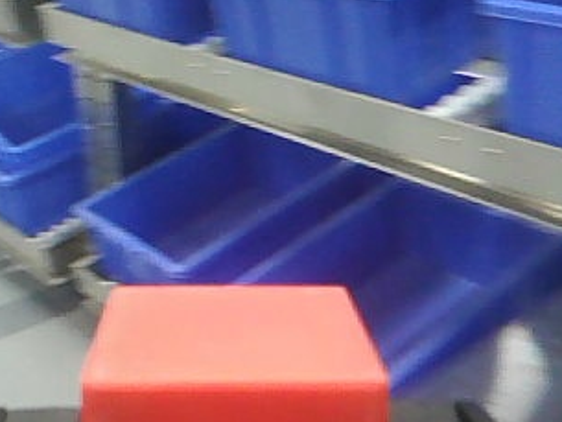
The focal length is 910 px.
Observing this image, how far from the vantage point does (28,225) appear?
1.98 metres

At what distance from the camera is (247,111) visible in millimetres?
1278

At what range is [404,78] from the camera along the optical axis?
1125mm

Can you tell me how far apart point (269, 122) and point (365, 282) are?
0.54 metres

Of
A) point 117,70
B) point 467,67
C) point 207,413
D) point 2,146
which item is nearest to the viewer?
point 207,413

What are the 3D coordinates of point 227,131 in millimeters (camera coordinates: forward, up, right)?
(1953, 171, -114)

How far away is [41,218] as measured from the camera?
198.8cm

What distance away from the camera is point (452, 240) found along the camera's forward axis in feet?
5.44

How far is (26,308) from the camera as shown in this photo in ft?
6.81

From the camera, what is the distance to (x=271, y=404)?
0.10 meters

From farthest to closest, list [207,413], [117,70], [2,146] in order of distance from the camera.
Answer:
[2,146] → [117,70] → [207,413]

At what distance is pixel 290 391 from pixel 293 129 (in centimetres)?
112.3

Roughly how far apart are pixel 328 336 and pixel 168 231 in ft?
5.98

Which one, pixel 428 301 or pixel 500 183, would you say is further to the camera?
pixel 428 301

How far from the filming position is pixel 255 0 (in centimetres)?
121.1

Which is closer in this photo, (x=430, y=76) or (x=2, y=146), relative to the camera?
(x=430, y=76)

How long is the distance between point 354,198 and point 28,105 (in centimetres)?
91.8

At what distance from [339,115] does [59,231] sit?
40.58 inches

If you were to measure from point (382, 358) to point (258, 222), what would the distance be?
1.093ft

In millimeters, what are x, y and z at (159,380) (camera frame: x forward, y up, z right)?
(100, -19, -13)

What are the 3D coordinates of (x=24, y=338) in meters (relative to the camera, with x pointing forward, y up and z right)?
(1.964, -0.278, -0.560)

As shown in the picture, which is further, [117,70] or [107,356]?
[117,70]

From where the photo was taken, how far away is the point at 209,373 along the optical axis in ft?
0.33
